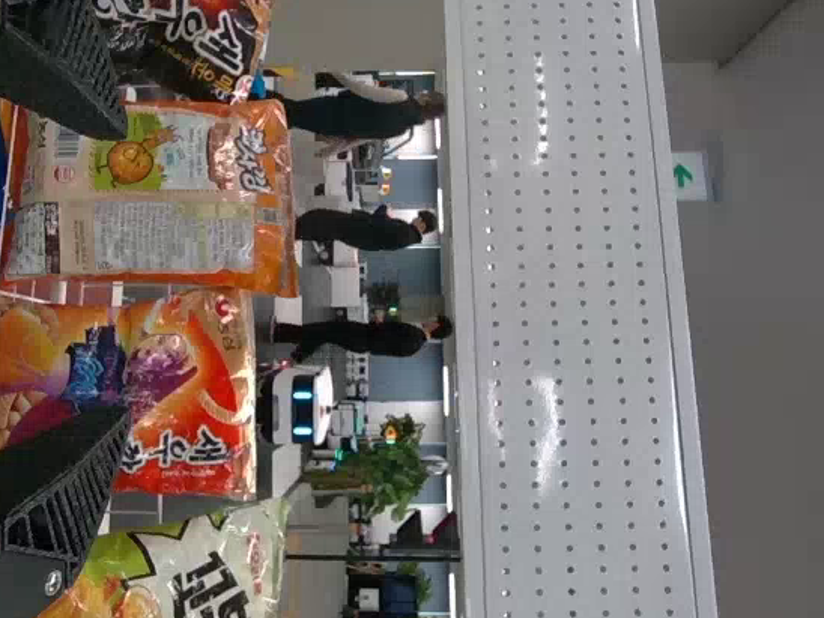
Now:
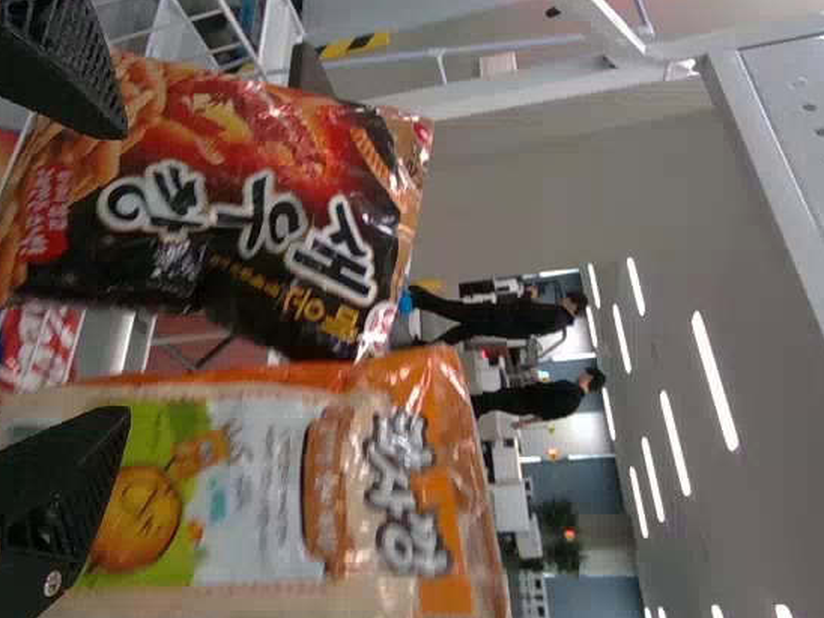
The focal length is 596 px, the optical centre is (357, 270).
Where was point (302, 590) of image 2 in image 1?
[208, 192]
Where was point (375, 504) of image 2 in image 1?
[240, 164]
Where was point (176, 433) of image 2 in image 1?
[144, 128]
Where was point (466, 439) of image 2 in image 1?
[283, 145]
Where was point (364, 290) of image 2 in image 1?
[236, 67]
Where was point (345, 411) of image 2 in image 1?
[226, 125]
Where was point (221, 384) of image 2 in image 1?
[164, 107]
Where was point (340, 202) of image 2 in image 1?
[224, 14]
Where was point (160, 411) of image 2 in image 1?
[135, 118]
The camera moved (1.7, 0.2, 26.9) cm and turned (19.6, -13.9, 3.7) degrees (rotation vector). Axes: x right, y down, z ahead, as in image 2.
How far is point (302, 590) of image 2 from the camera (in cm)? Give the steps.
In image 1: (208, 192)
Lens distortion: small
With the camera's turn undone = (208, 192) rotated by (-19.6, 13.9, -3.7) degrees = (358, 403)
Shift in y = 403 - 590 = -187 px
Pixels from centre = 403 - 270 = 133 px
Depth = (focal length × move down - pixels from centre × move ahead) / shift = (596 × 0.2 - 133 × 26.9) / (-187) = (119.2 - 3577.7) / (-187) = -3458.5 / (-187) = 18.5 cm
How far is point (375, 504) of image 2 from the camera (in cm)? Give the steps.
In image 1: (240, 164)
Lens distortion: small
With the camera's turn undone = (240, 164) rotated by (-19.6, 13.9, -3.7) degrees = (388, 374)
Shift in y = 374 - 504 = -130 px
Pixels from centre = 374 - 270 = 104 px
Depth = (focal length × move down - pixels from centre × move ahead) / shift = (596 × 0.2 - 104 × 26.9) / (-130) = (119.2 - 2797.6) / (-130) = -2678.4 / (-130) = 20.6 cm
